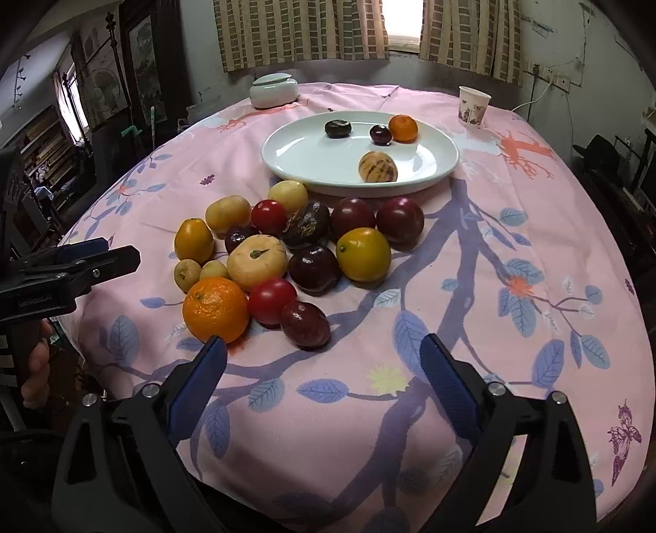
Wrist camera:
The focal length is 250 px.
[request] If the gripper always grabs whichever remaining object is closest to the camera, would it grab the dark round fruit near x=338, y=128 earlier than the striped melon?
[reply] no
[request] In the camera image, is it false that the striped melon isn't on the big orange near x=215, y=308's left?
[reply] no
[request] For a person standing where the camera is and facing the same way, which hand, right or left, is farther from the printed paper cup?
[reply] left
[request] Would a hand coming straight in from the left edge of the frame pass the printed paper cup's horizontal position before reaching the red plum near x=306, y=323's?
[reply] no
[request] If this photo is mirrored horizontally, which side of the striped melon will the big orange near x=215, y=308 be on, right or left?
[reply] right
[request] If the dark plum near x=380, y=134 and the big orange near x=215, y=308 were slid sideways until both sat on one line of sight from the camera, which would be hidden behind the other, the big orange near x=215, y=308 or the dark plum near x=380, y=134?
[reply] the dark plum
